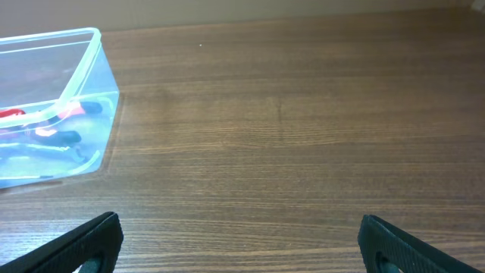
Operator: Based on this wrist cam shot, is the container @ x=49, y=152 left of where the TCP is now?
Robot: Yes.
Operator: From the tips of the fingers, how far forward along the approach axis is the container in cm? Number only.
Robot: 19.4
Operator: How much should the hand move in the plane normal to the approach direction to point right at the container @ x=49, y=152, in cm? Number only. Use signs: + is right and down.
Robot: [-23.9, 7.5]
